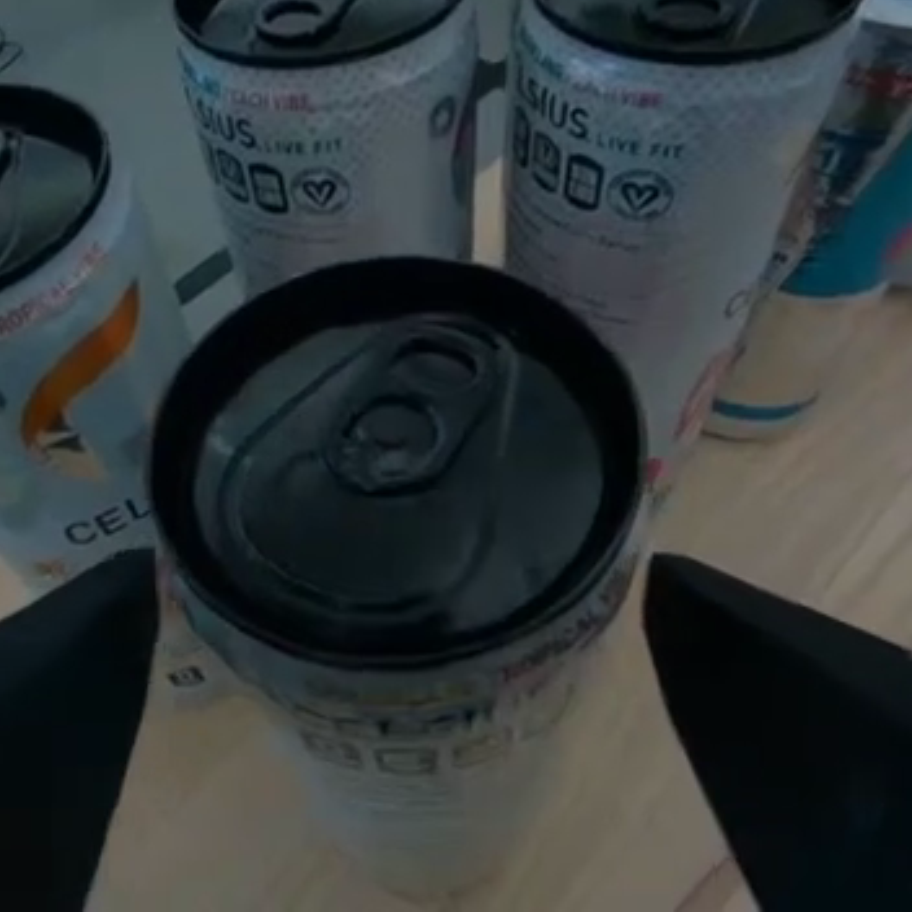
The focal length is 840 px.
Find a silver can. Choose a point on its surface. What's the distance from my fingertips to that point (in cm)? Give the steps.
Where the fingertips would meet: pixel (425, 600), depth ≈ 11.0 cm
Silver can: pixel (672, 73), depth ≈ 12.9 cm
Ahead = object depth - fingertip depth = 12.9 - 11.0 = 1.9 cm
Right of the fingertips ≈ 4.0 cm
Down from the fingertips ≈ -7.8 cm
Straight-line distance = √(ahead² + right² + down²) = √(1.9² + 4.0² + (-7.8)²) = 9.0 cm
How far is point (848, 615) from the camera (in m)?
0.379
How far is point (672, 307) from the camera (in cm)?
16.6
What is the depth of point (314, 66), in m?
0.136
